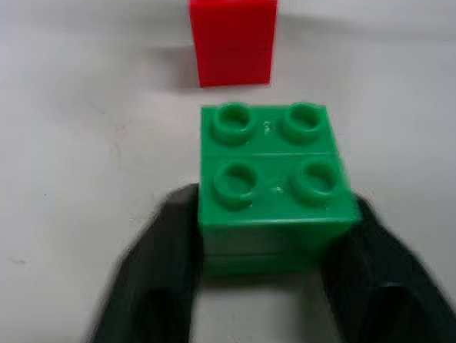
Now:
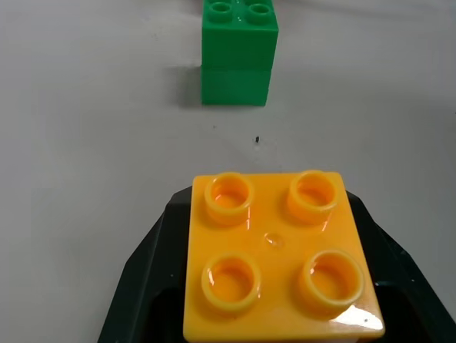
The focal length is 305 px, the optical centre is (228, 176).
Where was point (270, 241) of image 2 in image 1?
moved
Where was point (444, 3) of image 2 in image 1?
out of view
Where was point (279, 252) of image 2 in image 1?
moved
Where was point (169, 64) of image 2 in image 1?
[151, 182]
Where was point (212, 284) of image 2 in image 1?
moved
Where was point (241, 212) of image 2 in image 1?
moved
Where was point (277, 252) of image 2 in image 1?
moved
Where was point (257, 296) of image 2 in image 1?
moved
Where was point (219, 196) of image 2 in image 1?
moved
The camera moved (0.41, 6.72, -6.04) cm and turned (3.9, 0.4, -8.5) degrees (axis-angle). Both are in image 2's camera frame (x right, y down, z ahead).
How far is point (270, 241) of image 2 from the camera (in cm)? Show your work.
Match in image 1: it moved, so can't triangulate
Depth ≈ 6.3 cm
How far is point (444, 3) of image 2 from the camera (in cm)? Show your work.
Match in image 1: out of view, so can't triangulate
Depth ≈ 22.6 cm
